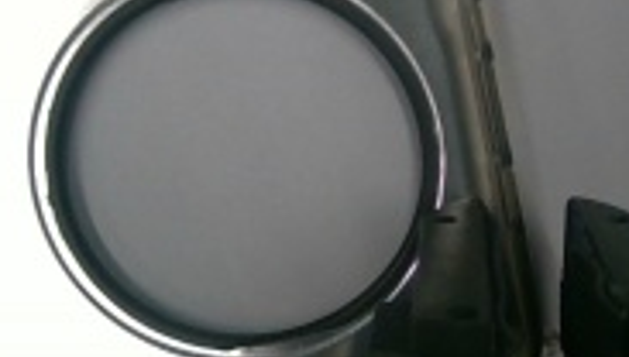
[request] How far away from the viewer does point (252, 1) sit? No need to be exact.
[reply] Around 11 centimeters.
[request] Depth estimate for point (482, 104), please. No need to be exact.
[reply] Estimated at 11 centimeters.
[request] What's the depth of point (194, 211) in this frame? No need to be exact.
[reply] Point (194, 211) sits about 11 centimeters away.
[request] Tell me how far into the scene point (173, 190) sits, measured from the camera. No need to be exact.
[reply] Depth: 11 centimeters.
